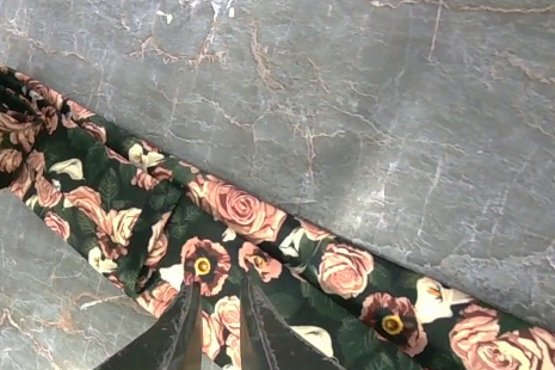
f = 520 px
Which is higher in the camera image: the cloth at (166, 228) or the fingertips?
the cloth at (166, 228)
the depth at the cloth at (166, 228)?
approximately 8.3 in
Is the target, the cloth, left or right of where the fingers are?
left
